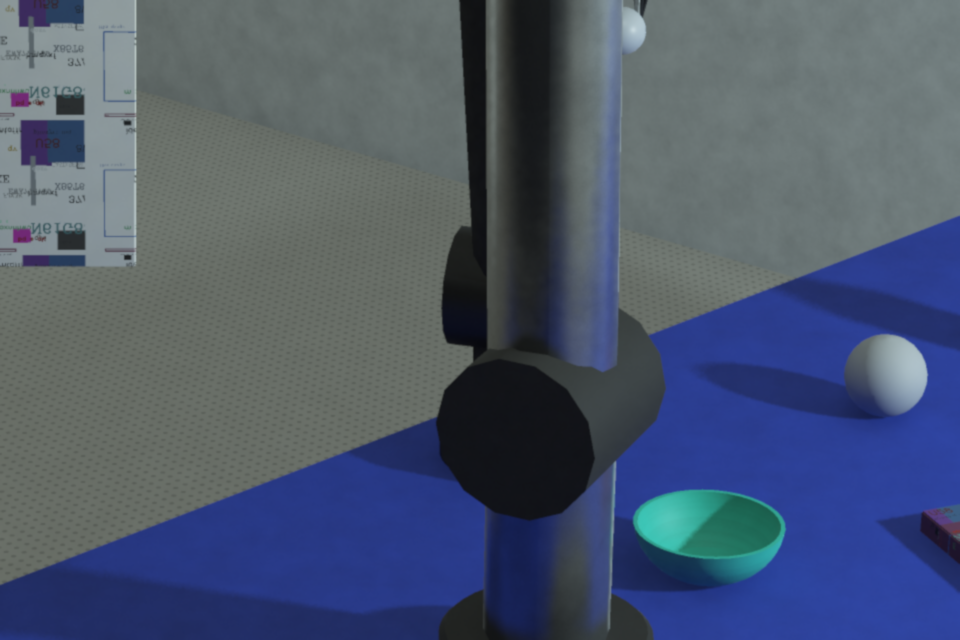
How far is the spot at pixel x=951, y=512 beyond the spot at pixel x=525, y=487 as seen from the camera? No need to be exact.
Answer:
About 0.3 meters.
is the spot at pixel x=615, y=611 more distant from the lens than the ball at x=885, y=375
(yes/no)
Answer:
No.
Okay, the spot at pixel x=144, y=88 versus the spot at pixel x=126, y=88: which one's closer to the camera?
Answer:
The spot at pixel x=126, y=88.
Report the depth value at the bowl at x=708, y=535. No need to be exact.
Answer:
About 2.1 meters.
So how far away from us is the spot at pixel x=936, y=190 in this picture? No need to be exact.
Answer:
About 4.7 meters.
